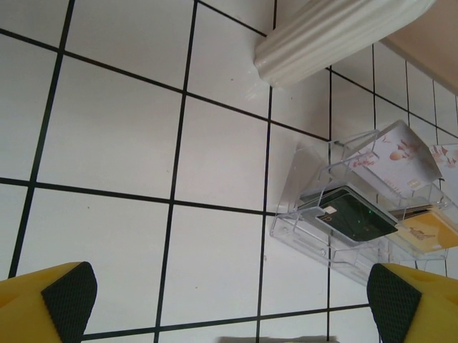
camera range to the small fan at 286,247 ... not visible
pixel of the pale card ... 401,153
